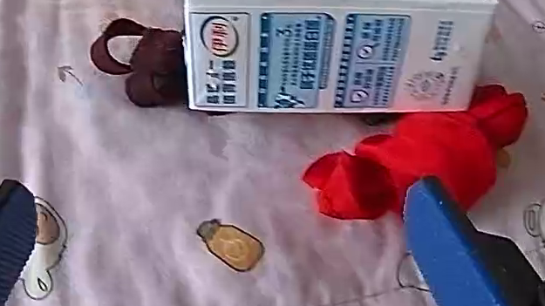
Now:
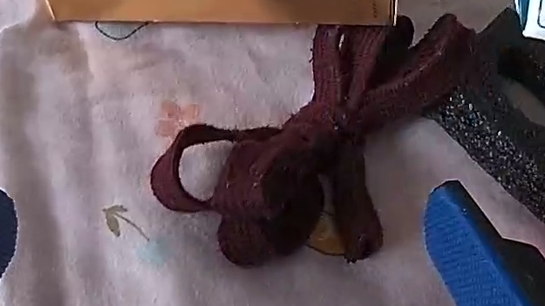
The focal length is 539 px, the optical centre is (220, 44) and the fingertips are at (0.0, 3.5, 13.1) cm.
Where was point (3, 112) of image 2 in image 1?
[3, 9]
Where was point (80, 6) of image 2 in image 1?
out of view
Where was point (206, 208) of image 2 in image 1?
[121, 68]
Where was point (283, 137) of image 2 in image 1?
[175, 34]
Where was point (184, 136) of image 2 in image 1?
[113, 25]
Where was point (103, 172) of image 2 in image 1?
[61, 46]
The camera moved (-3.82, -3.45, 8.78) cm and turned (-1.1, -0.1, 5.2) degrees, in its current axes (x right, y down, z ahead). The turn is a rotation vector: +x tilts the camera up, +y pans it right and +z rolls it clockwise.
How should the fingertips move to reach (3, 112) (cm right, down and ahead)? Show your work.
Match in image 1: (3, 9)
Lens distortion: noticeable, but triangulation still works here
Without the rotation = (3, 9) rotated by (1.1, 0.1, -5.2) degrees = (1, 18)
Disparity in y = 18 - 112 = -94 px
Pixels from centre = 18 - 44 = -26 px
Depth = (focal length * move down - pixels from centre * move ahead) / disparity = (539 * (-3.45) - (-26) * 8.78) / (-94) = (-1859.55 - (-228.28)) / (-94) = -1631.27 / (-94) = 17.4 cm
Right of the camera ≈ -7.4 cm
Down from the camera ≈ 2.3 cm
Offset = (right, down, depth) - fingertips = (-7.4, 2.3, 17.4) - (0.0, 3.5, 13.1) = (-7.4, -1.2, 4.3) cm
If I closed now, would that point be between the fingertips? no
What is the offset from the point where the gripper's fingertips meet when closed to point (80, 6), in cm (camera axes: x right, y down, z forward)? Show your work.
Match in image 1: out of view, so can't triangulate
Depth ≈ 19.0 cm
Right of the camera ≈ -5.1 cm
Down from the camera ≈ -1.4 cm
Offset = (right, down, depth) - fingertips = (-5.1, -1.4, 19.0) - (0.0, 3.5, 13.1) = (-5.1, -4.9, 5.9) cm
If I closed now, would that point be between the fingertips? no
